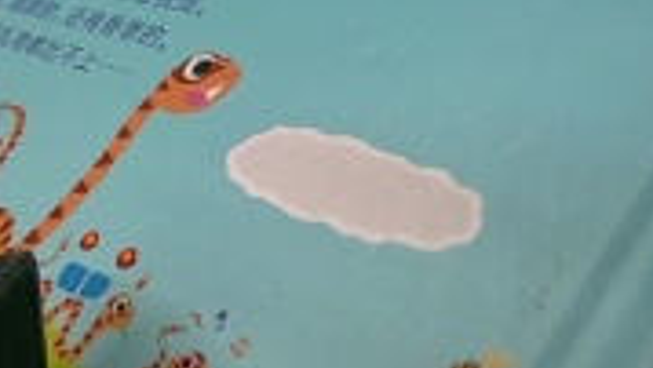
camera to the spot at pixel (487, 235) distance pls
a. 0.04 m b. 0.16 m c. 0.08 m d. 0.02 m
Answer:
c.
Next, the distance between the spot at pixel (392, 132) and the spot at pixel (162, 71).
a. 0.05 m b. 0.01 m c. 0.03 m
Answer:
a.
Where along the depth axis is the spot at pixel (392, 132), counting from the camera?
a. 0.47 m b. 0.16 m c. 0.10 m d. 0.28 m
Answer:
c.
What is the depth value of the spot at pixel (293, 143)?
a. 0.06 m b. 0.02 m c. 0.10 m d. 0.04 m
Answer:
c.
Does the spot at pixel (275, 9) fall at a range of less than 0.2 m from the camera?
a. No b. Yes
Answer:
b.
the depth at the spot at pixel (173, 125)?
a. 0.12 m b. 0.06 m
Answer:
a.
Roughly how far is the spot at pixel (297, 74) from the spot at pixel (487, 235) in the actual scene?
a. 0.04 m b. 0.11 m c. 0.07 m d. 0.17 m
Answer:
a.
